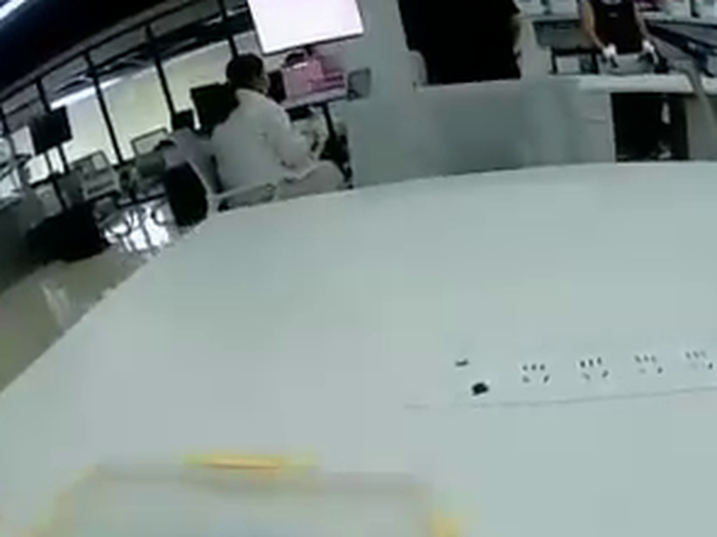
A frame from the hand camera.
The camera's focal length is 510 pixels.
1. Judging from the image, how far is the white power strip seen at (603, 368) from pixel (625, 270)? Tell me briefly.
Estimated: 16.4 centimeters.
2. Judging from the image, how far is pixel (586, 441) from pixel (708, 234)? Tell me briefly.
Estimated: 37.9 centimeters.
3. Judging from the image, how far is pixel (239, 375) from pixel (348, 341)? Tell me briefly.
Estimated: 9.6 centimeters.
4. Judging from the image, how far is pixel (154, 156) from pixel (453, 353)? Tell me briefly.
Estimated: 468.4 centimeters.
